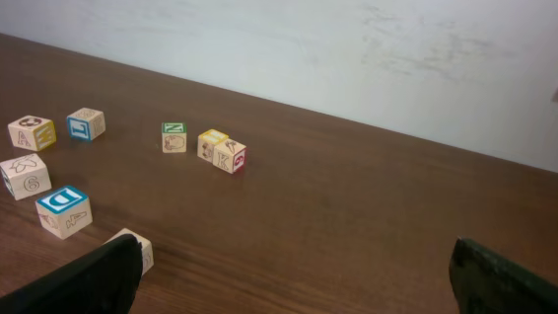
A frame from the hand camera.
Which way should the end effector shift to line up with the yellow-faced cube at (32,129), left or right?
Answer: left
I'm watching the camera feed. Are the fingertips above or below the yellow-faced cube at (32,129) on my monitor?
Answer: below
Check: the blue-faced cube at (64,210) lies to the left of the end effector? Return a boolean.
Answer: true
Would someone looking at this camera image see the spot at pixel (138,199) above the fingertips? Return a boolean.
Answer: true
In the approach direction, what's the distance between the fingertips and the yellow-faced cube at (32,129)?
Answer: 26.2 cm
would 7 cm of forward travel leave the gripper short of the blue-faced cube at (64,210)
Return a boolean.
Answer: true
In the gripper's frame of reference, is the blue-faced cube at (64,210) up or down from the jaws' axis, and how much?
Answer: 10.2 cm down
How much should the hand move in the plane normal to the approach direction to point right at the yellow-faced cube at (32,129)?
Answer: 30.6 cm to the left, 7.5 cm down
